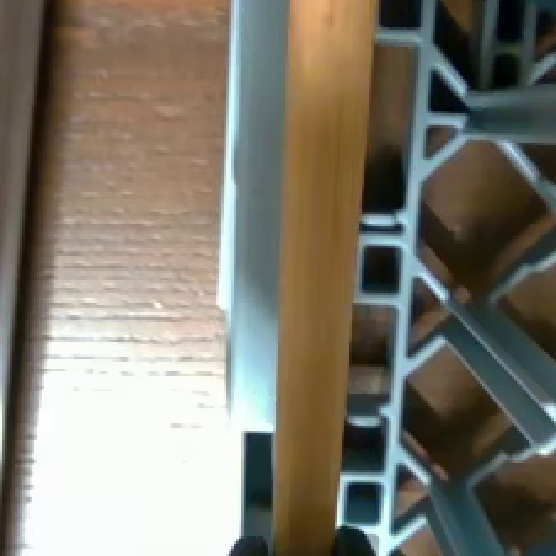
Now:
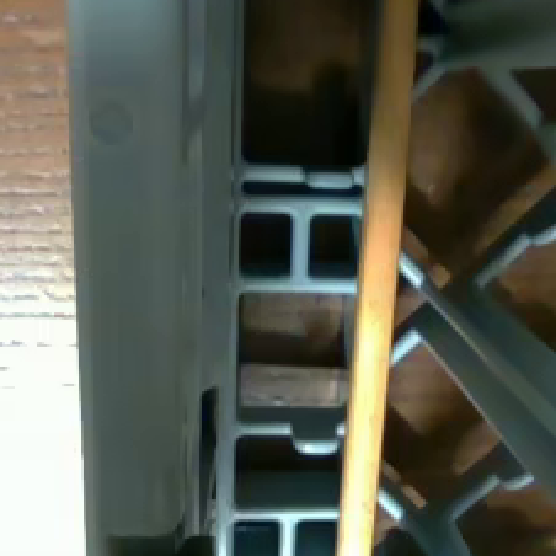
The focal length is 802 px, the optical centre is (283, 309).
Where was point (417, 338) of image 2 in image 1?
[442, 340]
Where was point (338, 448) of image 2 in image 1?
[380, 424]
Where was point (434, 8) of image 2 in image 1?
[457, 96]
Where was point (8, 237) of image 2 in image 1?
[134, 258]
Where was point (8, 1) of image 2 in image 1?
[144, 85]
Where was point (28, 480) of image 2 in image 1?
[137, 447]
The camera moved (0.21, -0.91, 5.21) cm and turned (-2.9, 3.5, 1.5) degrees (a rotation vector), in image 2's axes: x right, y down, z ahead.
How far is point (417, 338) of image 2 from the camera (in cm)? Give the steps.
In image 1: (442, 340)
Lens distortion: small
Corrected for the turn = (442, 340) rotated by (2.9, -3.5, -1.5) degrees = (392, 296)
Parallax in y = 296 − 338 = -42 px
Pixels from centre = 296 − 309 = -13 px
Depth = (focal length × move down − pixels from centre × move ahead) / parallax = (802 × (-0.91) − (-13) × 5.21) / (-42) = (-729.82 − (-67.73)) / (-42) = -662.09 / (-42) = 15.8 cm
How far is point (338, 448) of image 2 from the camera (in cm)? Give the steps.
In image 1: (380, 424)
Lens distortion: small
Corrected for the turn = (380, 424) rotated by (2.9, -3.5, -1.5) degrees = (333, 380)
Parallax in y = 380 − 448 = -68 px
Pixels from centre = 380 − 309 = 71 px
Depth = (focal length × move down − pixels from centre × move ahead) / parallax = (802 × (-0.91) − 71 × 5.21) / (-68) = (-729.82 − 369.91) / (-68) = -1099.73 / (-68) = 16.2 cm
